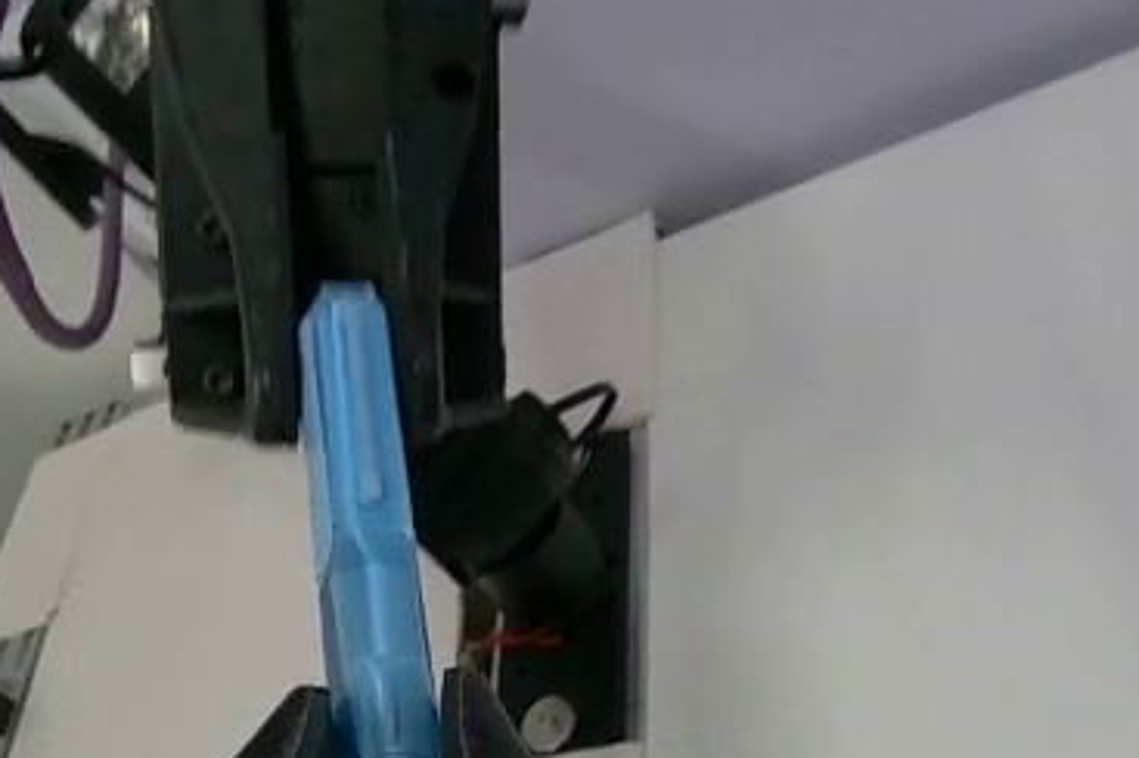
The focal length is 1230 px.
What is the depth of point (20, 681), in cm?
88.6
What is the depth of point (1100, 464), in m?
0.520
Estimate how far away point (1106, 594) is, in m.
0.487
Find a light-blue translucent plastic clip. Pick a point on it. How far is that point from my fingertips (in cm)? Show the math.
Where the fingertips would meet: pixel (395, 697), depth ≈ 14.9 cm
Light-blue translucent plastic clip: pixel (352, 433), depth ≈ 15.3 cm
Forward = object depth - fingertip depth = 15.3 - 14.9 = 0.4 cm
Right of the fingertips ≈ -0.5 cm
Down from the fingertips ≈ -3.2 cm
Total distance = √(forward² + right² + down²) = √(0.4² + (-0.5)² + (-3.2)²) = 3.3 cm
